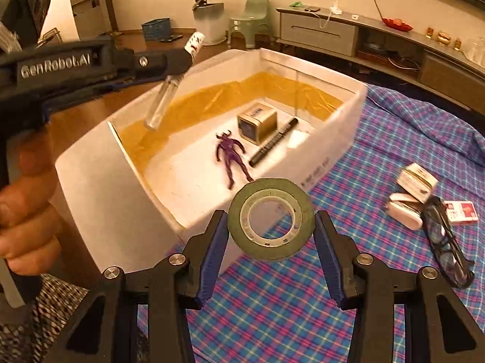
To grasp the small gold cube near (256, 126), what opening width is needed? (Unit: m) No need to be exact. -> 0.07 m
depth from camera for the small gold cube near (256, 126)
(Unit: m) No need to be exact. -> 0.35 m
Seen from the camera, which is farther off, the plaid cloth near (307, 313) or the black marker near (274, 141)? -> The black marker
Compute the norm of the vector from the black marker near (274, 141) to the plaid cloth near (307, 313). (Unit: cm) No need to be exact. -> 26 cm
